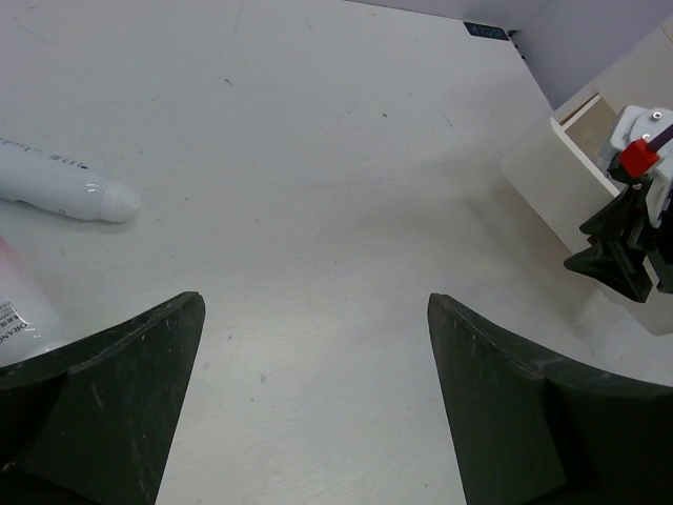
> How much more remote from the camera is the box at (x=558, y=168) than the white tube at (x=59, y=184) (mm)?
98
> So is the pinkish tube at (x=16, y=316) further from the camera than 400 millimetres, would you say? Yes or no?
No
> The box at (x=558, y=168) from the white tube at (x=59, y=184), distance (mm)?
451
> What's the distance from my viewpoint to pixel (x=70, y=386) (mm)?
76
> Which lies at the greater depth: pixel (x=382, y=408) or pixel (x=440, y=82)?
pixel (x=440, y=82)
> Compute the depth of pixel (x=124, y=259) in camera coordinates. Use mm.
346
